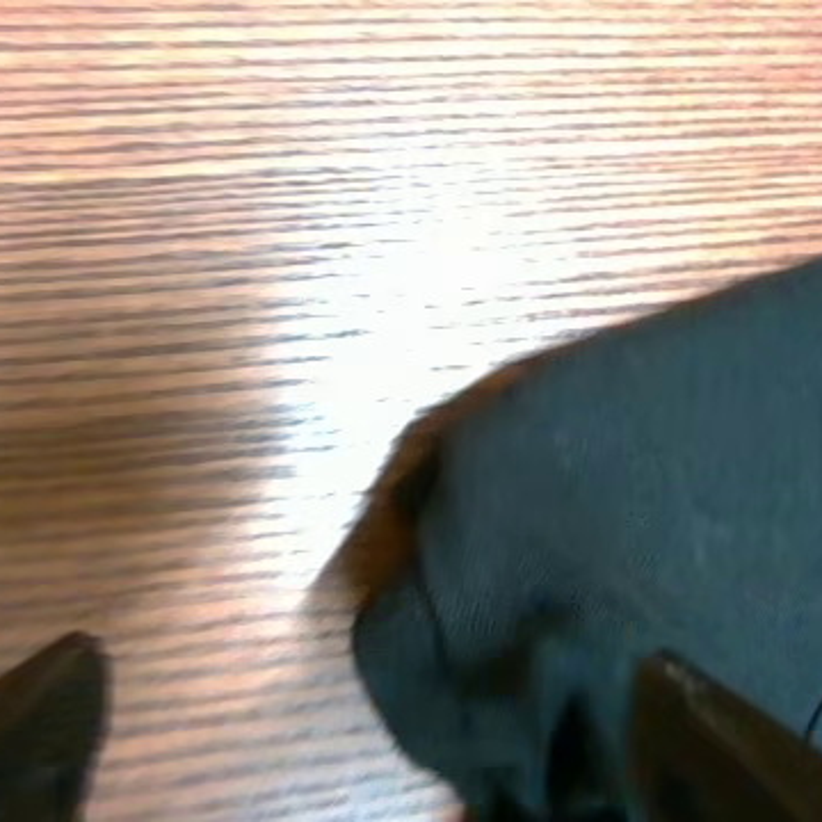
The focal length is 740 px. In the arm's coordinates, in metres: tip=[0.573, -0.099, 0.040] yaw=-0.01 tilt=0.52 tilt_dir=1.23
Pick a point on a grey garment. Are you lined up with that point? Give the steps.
Grey garment: pixel (727, 494)
Going straight down, the gripper lands at: (323, 600)
Gap right in the picture ~ 0.076 m
Gap up in the picture ~ 0.020 m
Picture right, in the arm's axes = (cos(yaw), sin(yaw)) = (cos(-0.01), sin(-0.01)) = (1.000, -0.010)
Picture up, in the arm's axes = (-sin(yaw), cos(yaw)) = (0.010, 1.000)
Move = gap right * picture right + gap up * picture up = 0.076 * (1.000, -0.010) + 0.020 * (0.010, 1.000) = (0.076, 0.019) m
Target = tip + move = (0.573, -0.099) + (0.076, 0.019) = (0.649, -0.080) m
Distance to move = sqrt(0.076**2 + 0.019**2) = 0.078 m
Lined up (within 0.02 m)? 0.078 >= 0.02, so no
